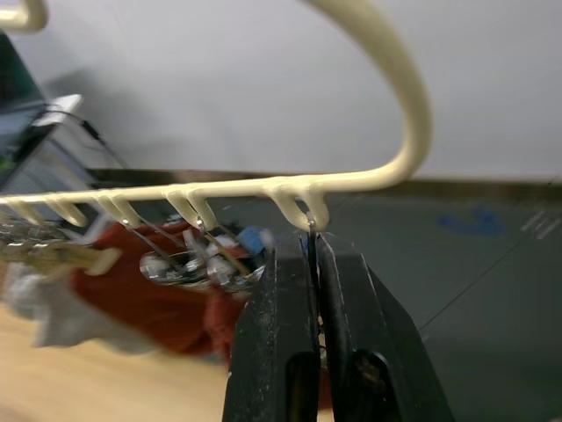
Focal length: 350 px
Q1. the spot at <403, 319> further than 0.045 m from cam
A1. Yes

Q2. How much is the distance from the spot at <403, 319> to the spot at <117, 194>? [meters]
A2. Roughly 0.131 m.

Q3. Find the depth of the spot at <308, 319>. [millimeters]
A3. 64 mm.

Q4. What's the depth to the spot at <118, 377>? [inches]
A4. The spot at <118, 377> sits about 14.8 in away.

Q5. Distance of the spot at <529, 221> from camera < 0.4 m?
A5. No

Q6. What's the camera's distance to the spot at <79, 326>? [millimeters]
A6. 258 mm.

